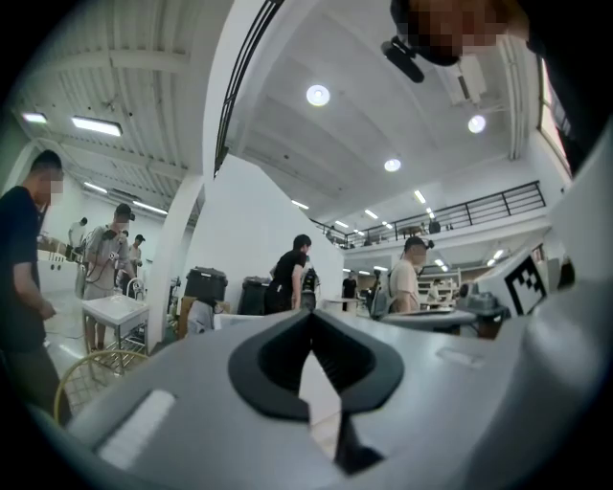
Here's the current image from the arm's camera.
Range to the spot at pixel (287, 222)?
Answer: Its depth is about 3.51 m.
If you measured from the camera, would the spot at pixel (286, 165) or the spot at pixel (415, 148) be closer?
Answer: The closer one is the spot at pixel (415, 148).
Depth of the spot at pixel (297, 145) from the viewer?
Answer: It's roughly 5.15 m from the lens.
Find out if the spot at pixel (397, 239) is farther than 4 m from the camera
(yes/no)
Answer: Yes.
